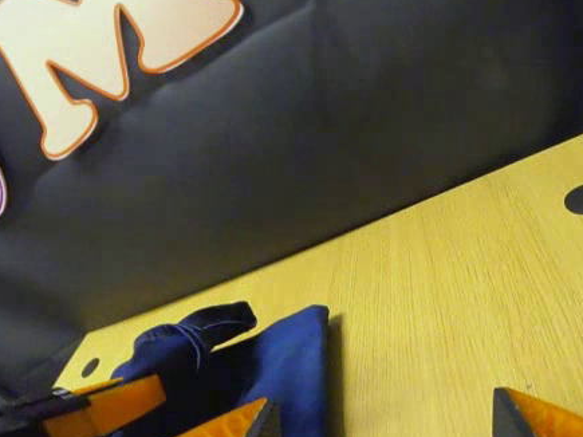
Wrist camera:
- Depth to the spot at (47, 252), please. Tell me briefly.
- The distance between the lens and the spot at (47, 252) is 70.3 cm.
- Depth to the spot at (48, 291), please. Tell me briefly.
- The distance between the lens and the spot at (48, 291) is 74.6 cm.
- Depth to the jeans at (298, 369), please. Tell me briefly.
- The distance between the lens and the jeans at (298, 369) is 38.1 cm.
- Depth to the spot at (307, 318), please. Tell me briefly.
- The distance between the lens and the spot at (307, 318) is 44.1 cm.
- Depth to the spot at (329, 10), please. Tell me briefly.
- The distance between the lens and the spot at (329, 10) is 46.3 cm.
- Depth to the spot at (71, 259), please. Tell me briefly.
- The distance between the lens and the spot at (71, 259) is 70.8 cm.
